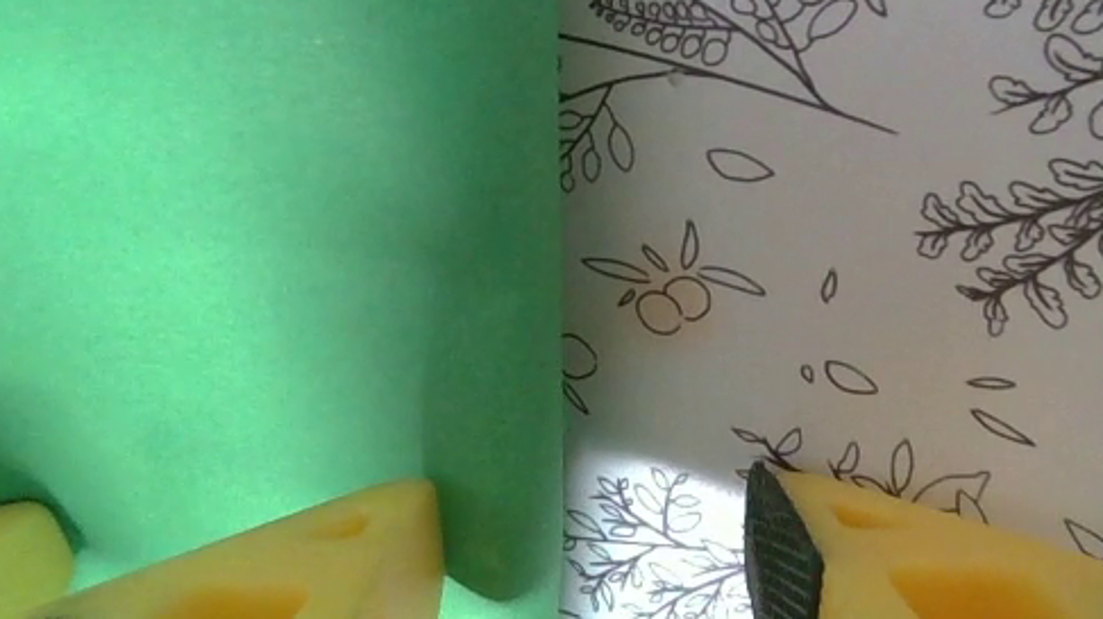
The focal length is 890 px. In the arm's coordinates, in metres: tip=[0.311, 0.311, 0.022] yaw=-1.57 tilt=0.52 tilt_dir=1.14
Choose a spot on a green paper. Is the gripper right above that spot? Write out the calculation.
Green paper: at (196, 89)
Spot straight below the gripper: (637, 472)
Gap right in the picture ≈ -0.040 m
Gap up in the picture ≈ 0.045 m
Picture right, in the arm's axes = (cos(yaw), sin(yaw)) = (cos(-1.57), sin(-1.57)) = (0.001, -1.000)
Picture up, in the arm's axes = (-sin(yaw), cos(yaw)) = (1.000, 0.001)
Move = gap right * picture right + gap up * picture up = -0.040 * (0.001, -1.000) + 0.045 * (1.000, 0.001) = (0.045, 0.040) m
New position = tip + move = (0.311, 0.311) + (0.045, 0.040) = (0.356, 0.351) m
Distance to move = sqrt(0.045^2 + 0.040^2) = 0.060 m
Lined up (within 0.02 m)? 0.060 >= 0.02, so no
